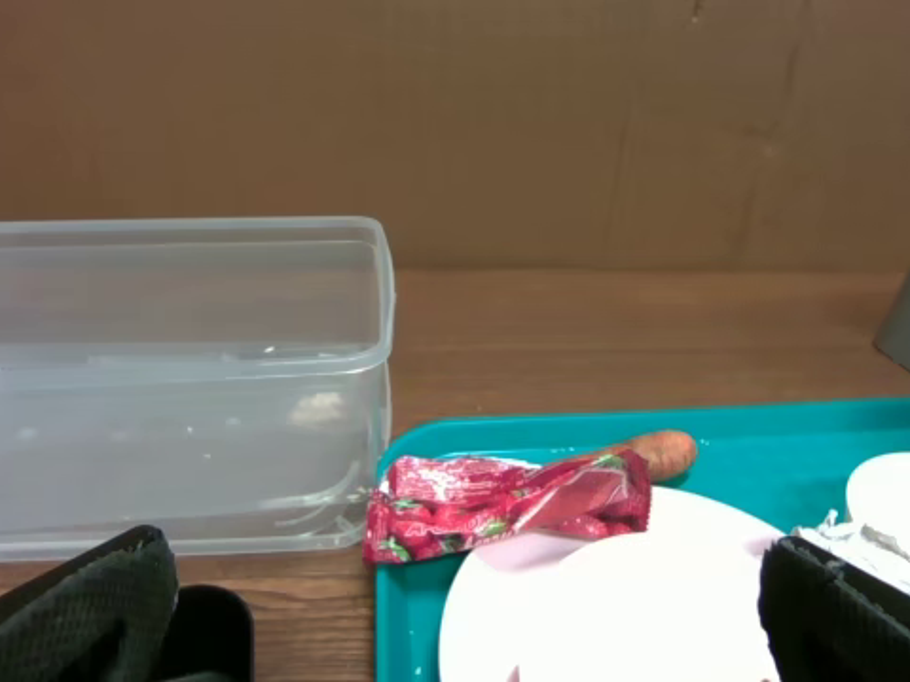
In the gripper frame, the vertical correction needed to align with the white plate seen at (488, 637) is 14.8 cm down.
The gripper's remaining advance to be level with the white plate seen at (488, 637) is 10.3 cm.
In the pointing direction, the distance still to close between the jaws and the red crinkled wrapper seen at (450, 504) is 15.0 cm.
The lateral offset of the white plate seen at (488, 637) from the gripper fingertips is 0.8 cm to the right.
